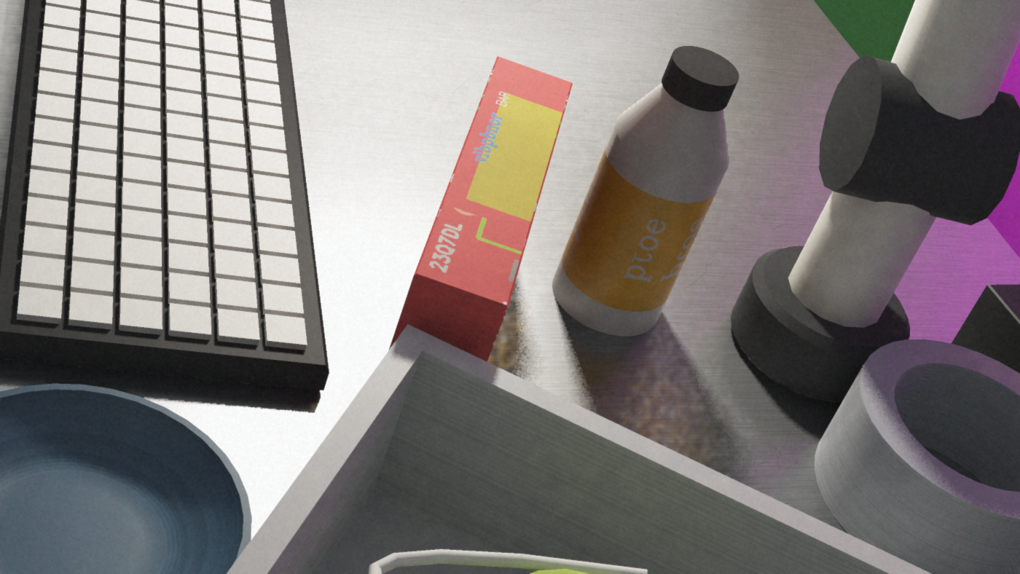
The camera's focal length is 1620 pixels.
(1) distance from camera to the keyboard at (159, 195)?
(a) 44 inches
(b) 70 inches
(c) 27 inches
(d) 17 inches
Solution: c
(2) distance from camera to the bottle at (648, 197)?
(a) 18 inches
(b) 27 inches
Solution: b
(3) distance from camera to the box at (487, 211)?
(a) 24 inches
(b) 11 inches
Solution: a
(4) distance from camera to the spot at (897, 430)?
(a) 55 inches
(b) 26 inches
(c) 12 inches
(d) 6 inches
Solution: b
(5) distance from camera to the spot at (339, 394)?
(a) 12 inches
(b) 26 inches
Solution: b
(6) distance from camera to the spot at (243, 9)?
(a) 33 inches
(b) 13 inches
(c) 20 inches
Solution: a
